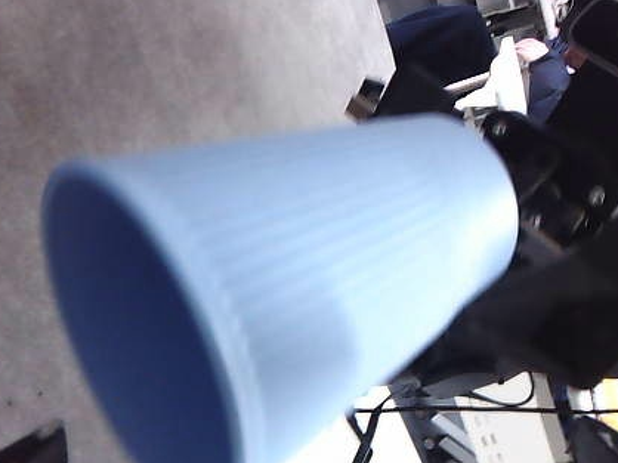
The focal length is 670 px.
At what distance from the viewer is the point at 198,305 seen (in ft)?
0.31

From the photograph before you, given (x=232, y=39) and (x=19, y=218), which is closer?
(x=19, y=218)

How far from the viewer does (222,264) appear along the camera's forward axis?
97mm

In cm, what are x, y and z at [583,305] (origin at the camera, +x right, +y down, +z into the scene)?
(7.1, 1.9, 17.2)

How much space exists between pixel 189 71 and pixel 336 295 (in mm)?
343

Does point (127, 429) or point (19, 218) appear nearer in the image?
point (127, 429)

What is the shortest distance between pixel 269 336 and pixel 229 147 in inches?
1.50

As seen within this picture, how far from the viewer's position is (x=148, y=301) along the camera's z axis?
0.338 feet

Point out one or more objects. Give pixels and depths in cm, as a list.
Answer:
- cup (281, 295): 10.2 cm

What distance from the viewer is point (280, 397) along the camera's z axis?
10.1 cm

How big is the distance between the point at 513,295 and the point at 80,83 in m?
0.24

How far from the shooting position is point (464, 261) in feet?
0.48

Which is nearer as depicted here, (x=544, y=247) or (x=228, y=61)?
(x=544, y=247)

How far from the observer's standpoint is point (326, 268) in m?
0.11

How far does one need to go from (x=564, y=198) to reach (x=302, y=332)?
0.511 feet

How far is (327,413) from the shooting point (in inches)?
4.41

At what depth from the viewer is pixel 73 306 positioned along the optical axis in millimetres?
120

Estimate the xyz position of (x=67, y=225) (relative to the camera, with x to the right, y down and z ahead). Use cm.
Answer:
(-3.9, -0.1, 11.1)
